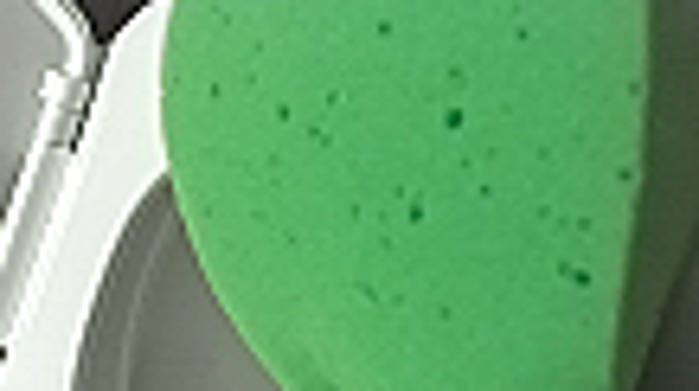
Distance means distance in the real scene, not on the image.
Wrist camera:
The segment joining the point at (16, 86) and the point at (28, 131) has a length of 2.6 centimeters.
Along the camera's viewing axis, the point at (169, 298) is 35.7 centimeters out.
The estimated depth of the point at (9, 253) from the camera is 33.7 centimeters.
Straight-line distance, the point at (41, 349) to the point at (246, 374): 12.6 centimeters.
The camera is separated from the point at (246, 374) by 38.2 centimeters.
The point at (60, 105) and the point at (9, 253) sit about 9.2 centimeters from each other.
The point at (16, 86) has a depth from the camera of 33.5 centimeters.
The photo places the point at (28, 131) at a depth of 34.1 centimeters.
